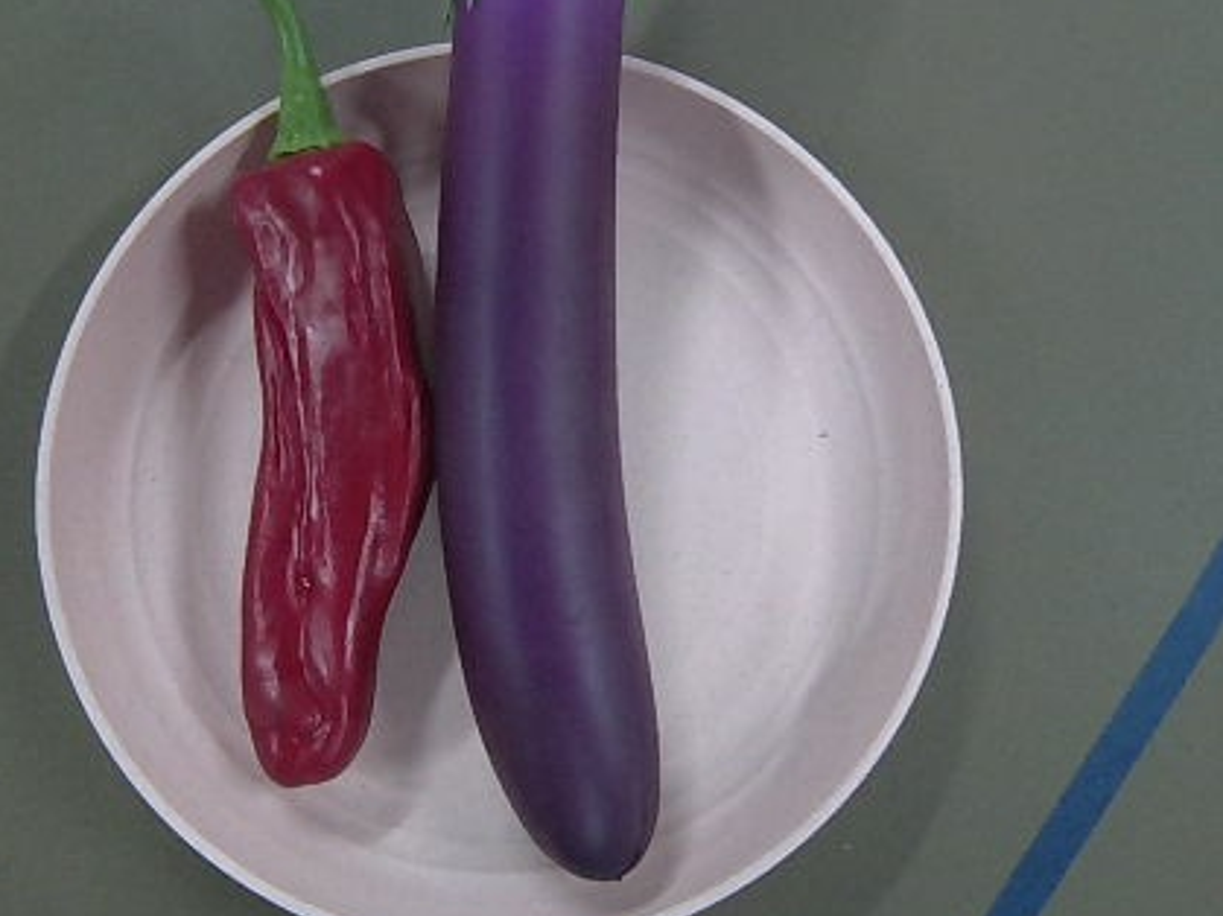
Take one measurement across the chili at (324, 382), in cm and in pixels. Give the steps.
Real span ≈ 16.0 cm
Edge pixels: (298, 20), (352, 759)
Span in the image = √((352 − 298)² + (759 − 20)²) = 741 px
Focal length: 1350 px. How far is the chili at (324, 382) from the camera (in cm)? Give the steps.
Distance = focal length × real span / span in the image = 1350 × 16.0 / 741 = 29.1 cm
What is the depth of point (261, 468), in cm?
28.5
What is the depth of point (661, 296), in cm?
31.8
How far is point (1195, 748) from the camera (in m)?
0.312
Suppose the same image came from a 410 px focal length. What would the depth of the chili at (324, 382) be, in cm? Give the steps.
Distance = focal length × real span / span in the image = 410 × 16.0 / 741 = 8.9 cm
